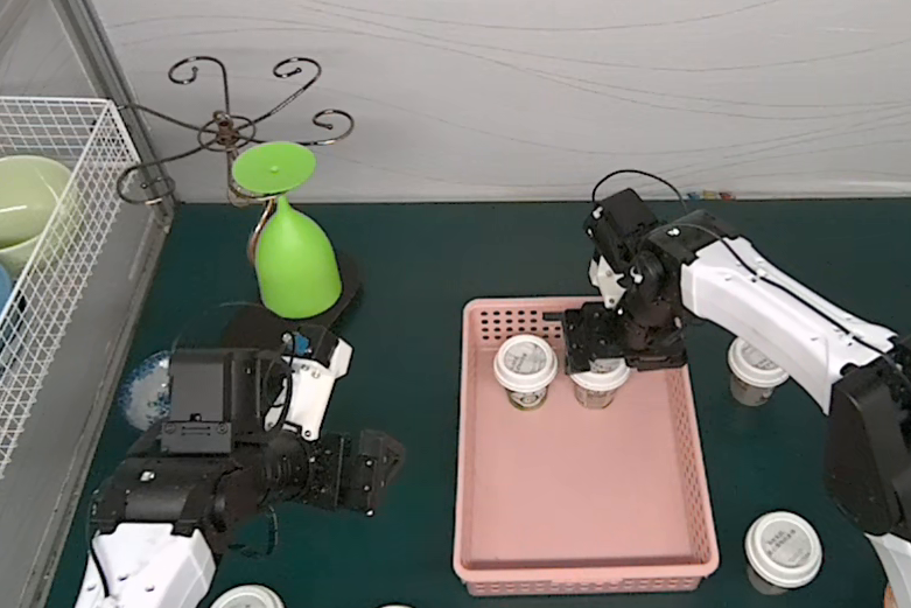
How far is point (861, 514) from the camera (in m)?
0.607
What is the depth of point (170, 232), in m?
1.214
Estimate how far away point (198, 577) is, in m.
0.529
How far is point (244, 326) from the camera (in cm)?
107.5
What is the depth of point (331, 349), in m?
0.735
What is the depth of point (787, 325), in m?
0.643
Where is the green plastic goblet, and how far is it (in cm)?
(296, 270), 85.4 cm
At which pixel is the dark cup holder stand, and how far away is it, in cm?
(224, 131), 85.1 cm
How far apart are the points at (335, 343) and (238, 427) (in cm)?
13.0
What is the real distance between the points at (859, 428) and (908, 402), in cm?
9.1
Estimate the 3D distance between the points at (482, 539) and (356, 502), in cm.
24.3
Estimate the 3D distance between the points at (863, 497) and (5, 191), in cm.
74.2
